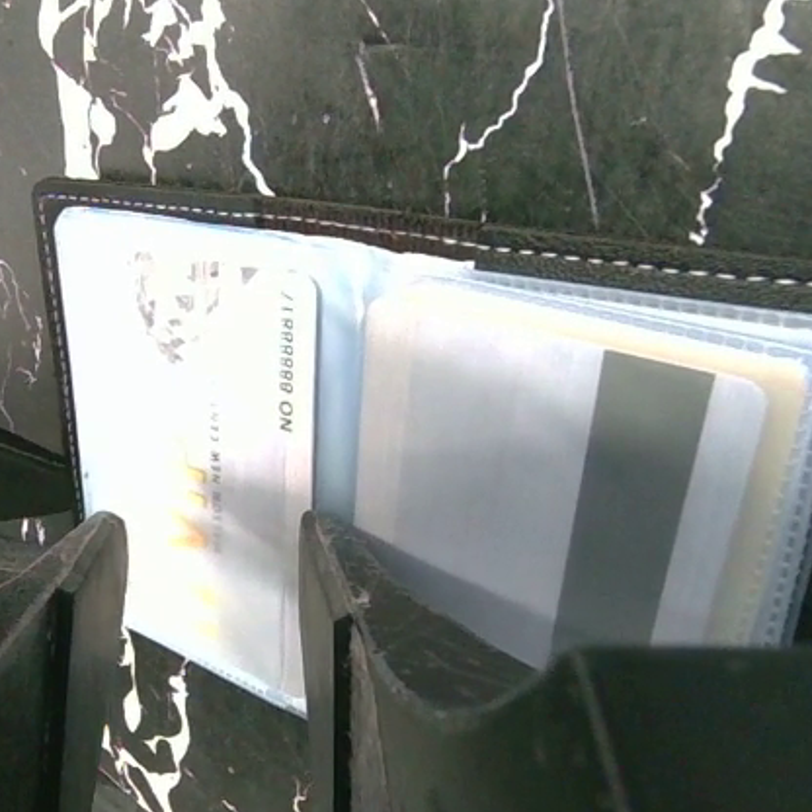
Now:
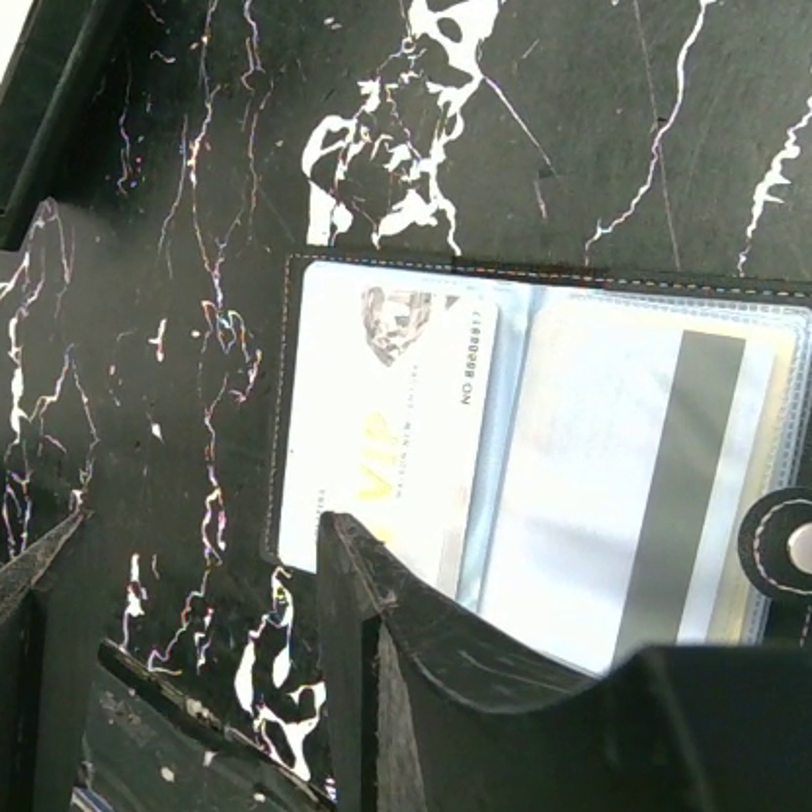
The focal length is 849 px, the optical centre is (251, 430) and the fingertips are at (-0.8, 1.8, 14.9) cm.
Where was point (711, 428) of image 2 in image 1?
[655, 520]
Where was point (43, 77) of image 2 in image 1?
out of view
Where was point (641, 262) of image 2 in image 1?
[532, 205]
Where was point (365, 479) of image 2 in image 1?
[175, 522]
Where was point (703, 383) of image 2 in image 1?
[642, 443]
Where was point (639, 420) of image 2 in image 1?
[539, 492]
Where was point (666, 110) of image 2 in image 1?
out of view
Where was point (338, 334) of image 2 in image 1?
[110, 319]
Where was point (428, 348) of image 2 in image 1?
[225, 346]
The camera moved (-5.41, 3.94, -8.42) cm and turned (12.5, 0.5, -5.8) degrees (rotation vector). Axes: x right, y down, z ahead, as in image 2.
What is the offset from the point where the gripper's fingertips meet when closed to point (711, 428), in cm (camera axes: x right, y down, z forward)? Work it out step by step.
In image 1: (655, 520)
Lens distortion: small
Without the rotation = (655, 520) rotated by (-12.5, -0.5, 5.8) degrees = (646, 757)
Shift in y = 757 - 428 = 329 px
Pixels from centre = 757 - 430 = 327 px
Depth = (focal length * move down - pixels from centre * move ahead) / shift = (849 * 3.94 - 327 * (-8.42)) / 329 = (3345.06 - (-2753.34)) / 329 = 6098.4 / 329 = 18.5 cm
Right of the camera = (x - centre x) * depth / focal length = (711 - 251) * 18.5 / 849 = 10.0 cm
Down from the camera = (y - centre y) * depth / focal length = (428 - 430) * 18.5 / 849 = 0.0 cm
From the fingertips = (right, down, depth) - fingertips = (10.0, 0.0, 18.5) - (-0.8, 1.8, 14.9) = (10.8, -1.8, 3.6) cm
Would the fingertips close on that exact spot? no
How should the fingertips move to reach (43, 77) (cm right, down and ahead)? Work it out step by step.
In image 1: out of view, so can't triangulate
Depth by eye ≈ 29.7 cm
Right of the camera = (x - centre x) * depth / focal length = (43 - 251) * 29.7 / 849 = -7.3 cm
Down from the camera = (y - centre y) * depth / focal length = (77 - 430) * 29.7 / 849 = -12.3 cm
From the fingertips = (right, down, depth) - fingertips = (-7.3, -12.3, 29.7) - (-0.8, 1.8, 14.9) = (-6.5, -14.1, 14.8) cm
Would the fingertips close on that exact spot? no
